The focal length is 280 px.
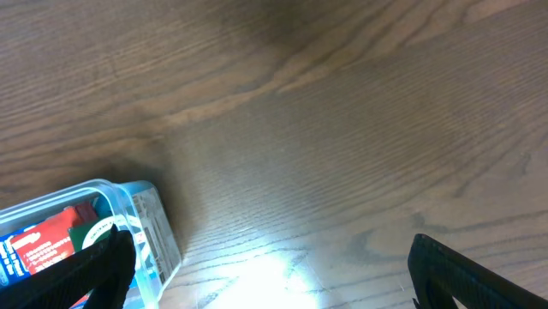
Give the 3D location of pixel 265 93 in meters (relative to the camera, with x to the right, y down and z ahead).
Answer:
(-0.006, -0.068, 0.315)

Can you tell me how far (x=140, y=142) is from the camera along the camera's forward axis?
0.322 m

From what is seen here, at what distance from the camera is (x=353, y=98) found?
31.1 cm

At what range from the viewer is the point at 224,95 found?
0.317 metres

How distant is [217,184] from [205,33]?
0.173 meters

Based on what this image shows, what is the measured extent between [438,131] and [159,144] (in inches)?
12.47

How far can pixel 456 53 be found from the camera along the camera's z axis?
12.01 inches

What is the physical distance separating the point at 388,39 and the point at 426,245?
0.283 meters

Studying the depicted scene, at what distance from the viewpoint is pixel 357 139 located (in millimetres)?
312

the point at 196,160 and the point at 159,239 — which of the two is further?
the point at 196,160

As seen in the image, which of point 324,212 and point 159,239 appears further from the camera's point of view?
point 324,212

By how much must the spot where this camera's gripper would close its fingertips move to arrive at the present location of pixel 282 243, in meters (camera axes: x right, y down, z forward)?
(0.013, 0.068, 0.224)

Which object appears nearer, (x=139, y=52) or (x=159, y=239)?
(x=159, y=239)

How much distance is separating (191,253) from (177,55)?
0.229m

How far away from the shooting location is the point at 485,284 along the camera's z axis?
0.207ft

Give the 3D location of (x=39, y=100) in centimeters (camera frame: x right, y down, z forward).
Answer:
(-27.4, -6.2, 32.5)

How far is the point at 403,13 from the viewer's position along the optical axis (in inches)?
12.06

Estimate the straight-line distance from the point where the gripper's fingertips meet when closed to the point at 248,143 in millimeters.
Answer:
228

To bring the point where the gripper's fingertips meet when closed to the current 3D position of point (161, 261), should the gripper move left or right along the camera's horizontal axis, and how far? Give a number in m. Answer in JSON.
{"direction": "left", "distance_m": 0.107}

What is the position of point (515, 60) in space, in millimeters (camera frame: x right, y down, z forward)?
(269, -102, 302)

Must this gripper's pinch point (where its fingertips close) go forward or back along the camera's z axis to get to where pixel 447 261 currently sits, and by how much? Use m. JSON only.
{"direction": "back", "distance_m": 0.019}

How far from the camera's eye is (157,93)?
320mm

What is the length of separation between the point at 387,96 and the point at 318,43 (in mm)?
97

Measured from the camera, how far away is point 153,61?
319 millimetres

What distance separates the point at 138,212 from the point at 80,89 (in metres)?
0.176
